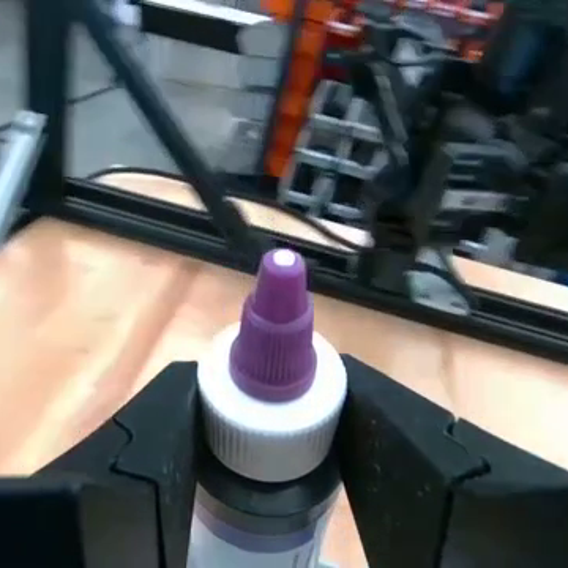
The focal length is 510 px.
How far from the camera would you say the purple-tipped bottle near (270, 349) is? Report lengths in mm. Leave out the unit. 80
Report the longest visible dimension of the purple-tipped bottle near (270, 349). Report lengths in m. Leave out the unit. 0.025
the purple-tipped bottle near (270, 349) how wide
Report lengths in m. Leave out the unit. 0.011
